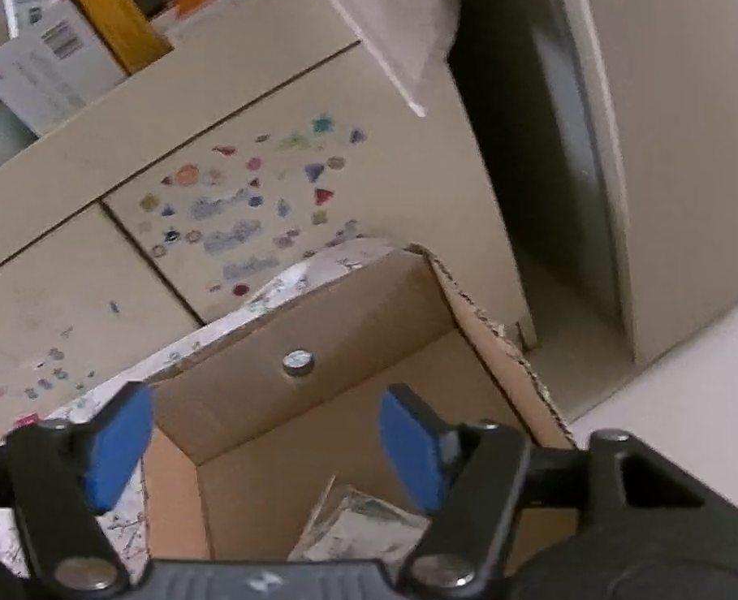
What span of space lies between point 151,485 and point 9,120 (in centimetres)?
27.6

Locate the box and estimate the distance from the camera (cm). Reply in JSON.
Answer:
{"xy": [329, 357], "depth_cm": 35.6}

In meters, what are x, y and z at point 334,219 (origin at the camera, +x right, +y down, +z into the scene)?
(-0.027, -0.062, 0.465)

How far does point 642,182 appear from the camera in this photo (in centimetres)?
42.8

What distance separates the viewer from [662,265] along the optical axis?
1.636 ft

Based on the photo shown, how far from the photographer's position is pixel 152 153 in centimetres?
38.3

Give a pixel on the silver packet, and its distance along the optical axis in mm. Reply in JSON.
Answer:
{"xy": [353, 524], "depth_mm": 269}

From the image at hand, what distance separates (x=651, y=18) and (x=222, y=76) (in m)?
0.295

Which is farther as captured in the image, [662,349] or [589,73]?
[662,349]

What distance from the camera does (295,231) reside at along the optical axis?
0.459m

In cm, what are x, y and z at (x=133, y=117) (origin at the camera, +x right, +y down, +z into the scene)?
(-15.4, -12.1, 36.6)

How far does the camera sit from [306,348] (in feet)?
1.146

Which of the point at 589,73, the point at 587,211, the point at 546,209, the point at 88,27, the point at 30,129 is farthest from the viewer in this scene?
the point at 546,209

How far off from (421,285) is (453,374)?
0.181 feet

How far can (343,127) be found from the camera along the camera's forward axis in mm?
423

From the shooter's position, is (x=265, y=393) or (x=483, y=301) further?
(x=483, y=301)

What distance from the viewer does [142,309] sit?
1.481 feet

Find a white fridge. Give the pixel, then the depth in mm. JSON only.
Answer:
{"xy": [718, 32], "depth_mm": 366}

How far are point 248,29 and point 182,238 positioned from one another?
0.160 m

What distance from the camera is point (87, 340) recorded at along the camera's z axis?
0.450m
